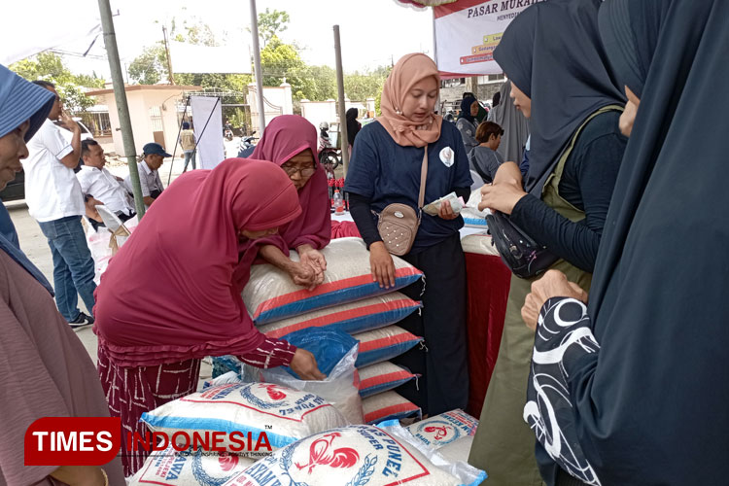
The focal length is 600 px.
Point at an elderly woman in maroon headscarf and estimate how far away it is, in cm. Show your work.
Pixel: (190, 290)
Edge pixels: (126, 473), (258, 161)
Size in pixels = sqrt((258 - 126)**2 + (473 - 161)**2) = 339 px
Physical size ~ 99.8 cm
Distance = focal length * physical size / size in pixels = 600 * 99.8 / 339 = 176.6 cm
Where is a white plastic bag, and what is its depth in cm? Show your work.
Pixel: (329, 386)
Edge pixels: (244, 373), (359, 393)
Size in pixels = sqrt((359 - 244)**2 + (393 - 373)**2) = 117 px
Physical size ~ 35.9 cm
Distance = focal length * physical size / size in pixels = 600 * 35.9 / 117 = 184.1 cm
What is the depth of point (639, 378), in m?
0.889
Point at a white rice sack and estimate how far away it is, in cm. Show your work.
Pixel: (247, 416)
Edge pixels: (142, 416), (346, 420)
Size in pixels = sqrt((346 - 142)**2 + (420 - 416)**2) = 204 px
Physical size ~ 54.3 cm
Distance = focal length * physical size / size in pixels = 600 * 54.3 / 204 = 159.7 cm
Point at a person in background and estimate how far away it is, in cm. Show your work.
Pixel: (435, 234)
Edge pixels: (398, 62), (444, 409)
Size in pixels = sqrt((444 - 398)**2 + (409 - 62)**2) = 350 px
Physical size ~ 130.7 cm
Distance = focal length * physical size / size in pixels = 600 * 130.7 / 350 = 224.1 cm
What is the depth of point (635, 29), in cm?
104.2
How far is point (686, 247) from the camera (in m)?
0.857
